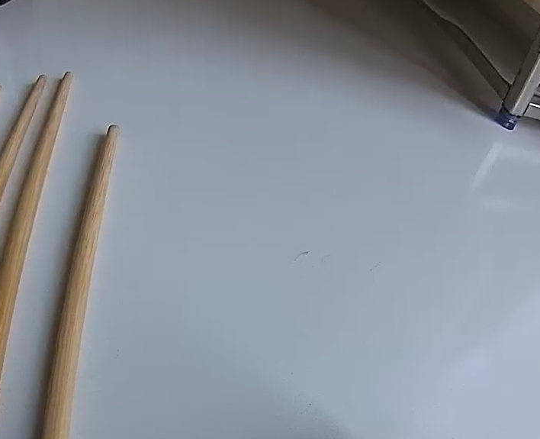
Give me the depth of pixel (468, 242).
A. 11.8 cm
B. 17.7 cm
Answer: B.
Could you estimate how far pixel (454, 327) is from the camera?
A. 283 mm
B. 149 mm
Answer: B.
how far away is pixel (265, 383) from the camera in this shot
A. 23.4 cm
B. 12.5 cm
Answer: B.
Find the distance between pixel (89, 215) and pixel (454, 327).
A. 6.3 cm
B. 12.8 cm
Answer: B.
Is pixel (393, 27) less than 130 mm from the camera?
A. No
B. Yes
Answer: A.
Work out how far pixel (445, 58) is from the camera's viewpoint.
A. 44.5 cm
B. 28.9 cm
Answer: B.
